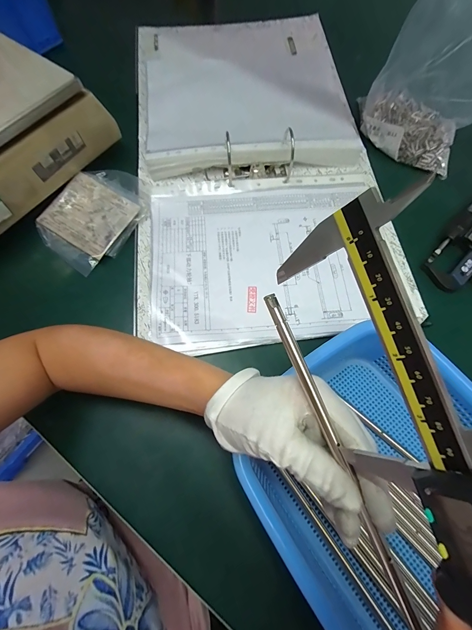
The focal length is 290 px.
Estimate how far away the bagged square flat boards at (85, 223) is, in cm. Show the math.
Edges: (133, 175), (59, 256)
Real size ≈ 14.8 cm
Size in pixels = √((133 − 59)² + (256 − 175)²) = 110 px
Distance from the camera = focal length × real size / size in pixels = 290 × 14.8 / 110 = 39.0 cm
